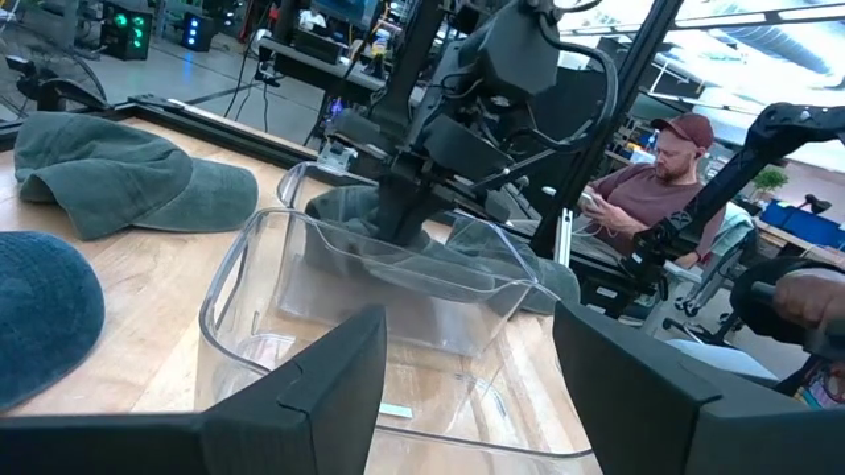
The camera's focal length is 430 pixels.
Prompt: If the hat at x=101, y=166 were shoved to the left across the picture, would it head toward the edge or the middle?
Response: The edge

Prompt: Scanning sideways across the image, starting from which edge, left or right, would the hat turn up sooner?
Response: Left

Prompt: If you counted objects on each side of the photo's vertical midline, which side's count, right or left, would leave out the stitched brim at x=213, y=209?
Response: Right

